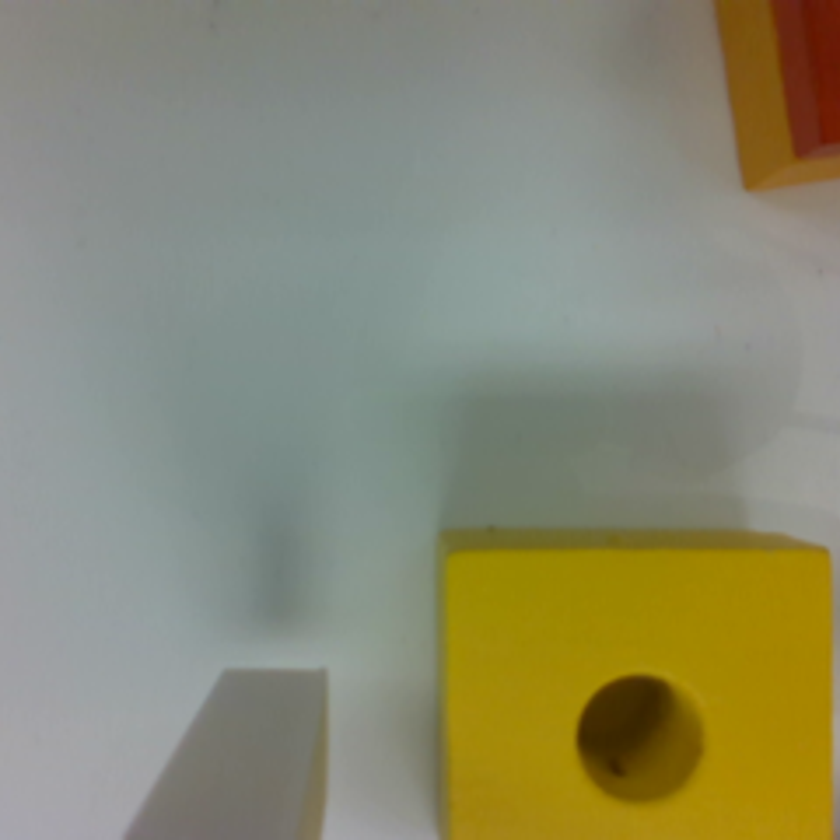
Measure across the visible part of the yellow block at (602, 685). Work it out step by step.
Real span ≈ 5.0 cm
Opposite edges: (446, 685), (831, 685)
Span in pixels = 831 − 446 = 385 px
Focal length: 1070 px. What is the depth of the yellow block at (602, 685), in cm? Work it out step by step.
Depth = focal length × real span / span in pixels = 1070 × 5.0 / 385 = 13.9 cm
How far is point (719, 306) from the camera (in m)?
0.168
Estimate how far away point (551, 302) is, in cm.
16.8
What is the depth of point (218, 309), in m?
0.167
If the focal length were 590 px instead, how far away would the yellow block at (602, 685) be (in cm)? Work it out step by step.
Depth = focal length × real span / span in pixels = 590 × 5.0 / 385 = 7.7 cm
